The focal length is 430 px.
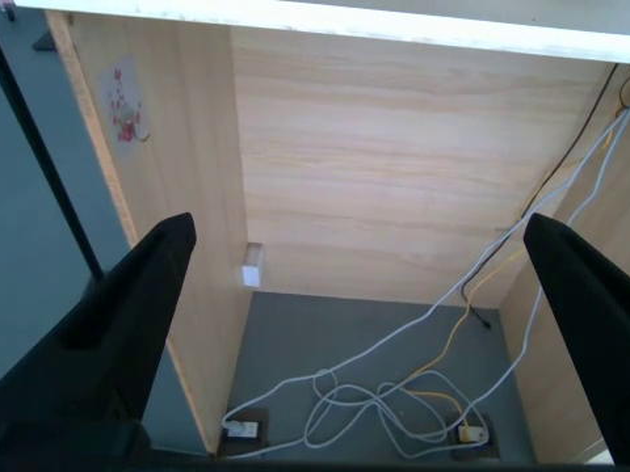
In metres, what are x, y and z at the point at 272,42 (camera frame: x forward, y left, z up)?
(0.812, 0.078, 0.354)

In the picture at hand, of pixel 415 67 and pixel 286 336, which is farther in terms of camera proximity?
pixel 286 336

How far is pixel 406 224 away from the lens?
1113 mm

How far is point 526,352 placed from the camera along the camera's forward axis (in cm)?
113.9

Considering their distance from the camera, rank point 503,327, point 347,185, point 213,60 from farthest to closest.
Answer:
point 503,327
point 347,185
point 213,60

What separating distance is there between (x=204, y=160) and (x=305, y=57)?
31.3cm

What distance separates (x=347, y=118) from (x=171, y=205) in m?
0.50

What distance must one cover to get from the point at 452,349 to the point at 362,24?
1.13 metres

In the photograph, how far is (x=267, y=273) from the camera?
1279 millimetres

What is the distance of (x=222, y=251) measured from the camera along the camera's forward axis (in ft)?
2.86

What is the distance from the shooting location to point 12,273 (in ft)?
4.34

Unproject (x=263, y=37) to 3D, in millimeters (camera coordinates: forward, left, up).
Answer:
(810, 94, 362)

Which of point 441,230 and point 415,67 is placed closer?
point 415,67

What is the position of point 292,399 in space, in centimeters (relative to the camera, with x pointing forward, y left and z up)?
(112.7, 5.9, -42.6)

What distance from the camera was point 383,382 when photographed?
3.820ft

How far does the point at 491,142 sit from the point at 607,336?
0.92 meters

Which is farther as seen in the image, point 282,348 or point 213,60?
point 282,348

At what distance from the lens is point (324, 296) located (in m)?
1.33

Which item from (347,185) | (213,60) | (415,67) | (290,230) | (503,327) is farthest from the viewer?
(503,327)

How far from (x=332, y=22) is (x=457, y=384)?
1.11 m

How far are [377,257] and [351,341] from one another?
9.97 inches

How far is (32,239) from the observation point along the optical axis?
4.575 feet

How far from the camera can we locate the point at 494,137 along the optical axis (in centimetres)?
92.3
